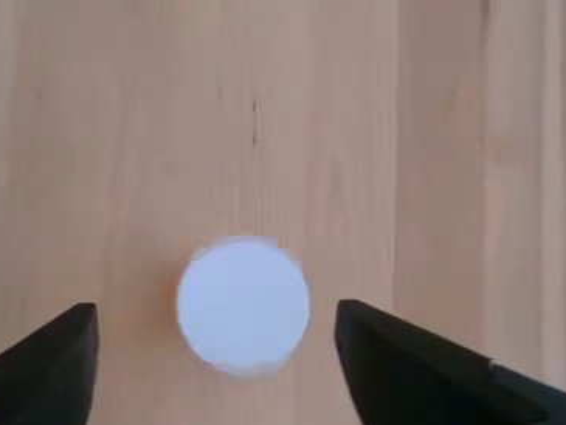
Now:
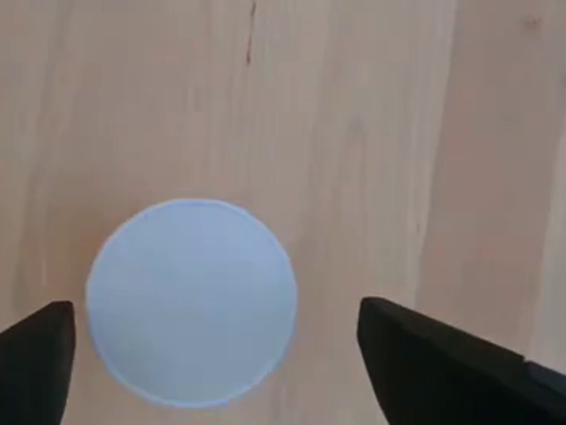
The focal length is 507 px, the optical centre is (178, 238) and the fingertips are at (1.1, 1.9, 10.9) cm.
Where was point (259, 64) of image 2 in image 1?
[263, 143]
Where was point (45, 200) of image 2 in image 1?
[120, 249]
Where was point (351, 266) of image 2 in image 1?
[343, 278]
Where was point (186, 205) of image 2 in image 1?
[237, 241]
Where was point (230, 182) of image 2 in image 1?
[249, 226]
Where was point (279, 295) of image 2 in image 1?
[297, 301]
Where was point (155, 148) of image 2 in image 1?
[195, 206]
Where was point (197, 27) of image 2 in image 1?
[217, 120]
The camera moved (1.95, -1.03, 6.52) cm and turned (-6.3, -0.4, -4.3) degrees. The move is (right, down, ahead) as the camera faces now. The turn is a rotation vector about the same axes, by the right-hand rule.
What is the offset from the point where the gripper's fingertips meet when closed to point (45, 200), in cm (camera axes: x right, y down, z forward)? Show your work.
Match in image 1: (120, 249)
Lens distortion: small
Without the rotation = (120, 249) rotated by (6.3, 0.4, 4.3) degrees = (125, 189)
Disparity in x = 125 - 45 = 80 px
Pixels from centre = 125 - 178 = -53 px
Depth = (focal length * move right - pixels from centre * move ahead) / disparity = (507 * 1.95 - (-53) * 6.52) / 80 = (988.65 - (-345.56)) / 80 = 1334.21 / 80 = 16.7 cm
Right of the camera = (x - centre x) * depth / focal length = (45 - 178) * 16.7 / 507 = -4.4 cm
Down from the camera = (y - centre y) * depth / focal length = (200 - 238) * 16.7 / 507 = -1.3 cm
Offset = (right, down, depth) - fingertips = (-4.4, -1.3, 16.7) - (1.1, 1.9, 10.9) = (-5.5, -3.2, 5.8) cm
Between the fingers? no
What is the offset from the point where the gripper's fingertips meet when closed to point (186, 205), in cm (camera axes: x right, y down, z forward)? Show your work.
Match in image 1: (237, 241)
Lens distortion: small
Without the rotation = (237, 241) rotated by (6.3, 0.4, 4.3) degrees = (243, 190)
Disparity in x = 243 - 186 = 57 px
Pixels from centre = 243 - 178 = 65 px
Depth = (focal length * move right - pixels from centre * move ahead) / disparity = (507 * 1.95 - 65 * 6.52) / 57 = (988.65 - 423.8) / 57 = 564.85 / 57 = 9.9 cm
Right of the camera = (x - centre x) * depth / focal length = (186 - 178) * 9.9 / 507 = 0.2 cm
Down from the camera = (y - centre y) * depth / focal length = (205 - 238) * 9.9 / 507 = -0.6 cm
Offset = (right, down, depth) - fingertips = (0.2, -0.6, 9.9) - (1.1, 1.9, 10.9) = (-0.9, -2.5, -1.0) cm
Between the fingers? no
